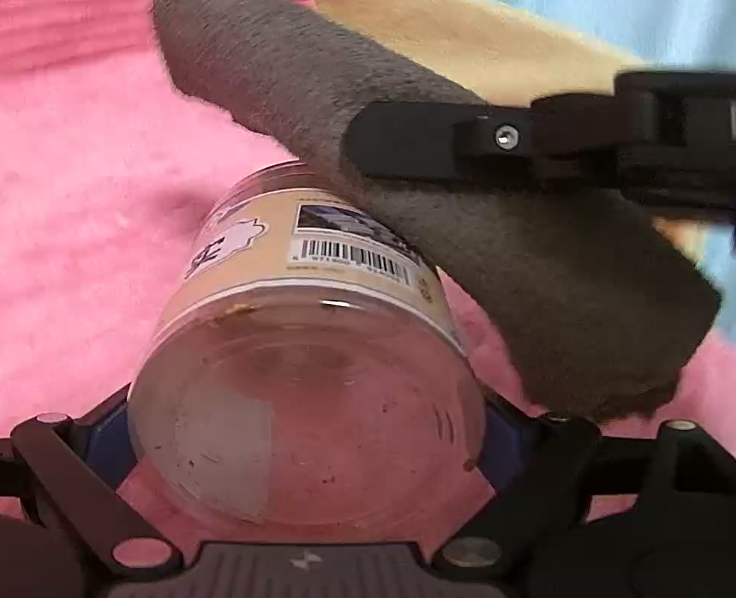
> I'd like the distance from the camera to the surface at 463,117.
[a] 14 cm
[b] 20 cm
a
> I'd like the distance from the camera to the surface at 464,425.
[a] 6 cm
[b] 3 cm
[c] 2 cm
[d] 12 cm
d
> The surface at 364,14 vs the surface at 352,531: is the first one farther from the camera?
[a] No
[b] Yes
b
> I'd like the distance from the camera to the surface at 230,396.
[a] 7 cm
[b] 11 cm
b
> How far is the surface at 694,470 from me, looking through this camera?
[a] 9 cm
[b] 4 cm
a
